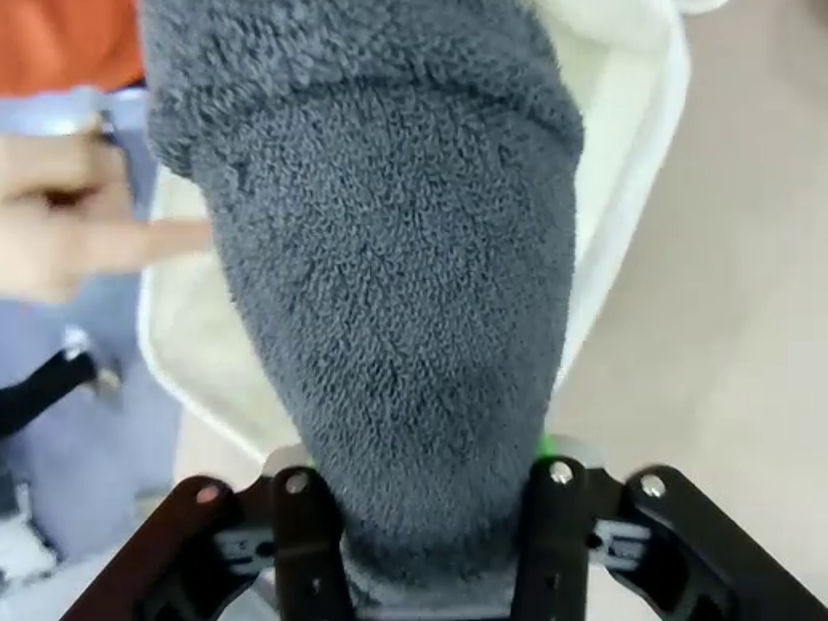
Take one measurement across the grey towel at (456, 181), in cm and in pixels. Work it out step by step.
Physical size ~ 6.3 cm
Opposite edges: (226, 275), (581, 131)
Apparent size = sqrt((581 - 226)**2 + (275 - 131)**2) = 383 px
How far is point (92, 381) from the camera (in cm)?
179.5
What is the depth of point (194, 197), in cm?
31.2
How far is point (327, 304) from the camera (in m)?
0.09
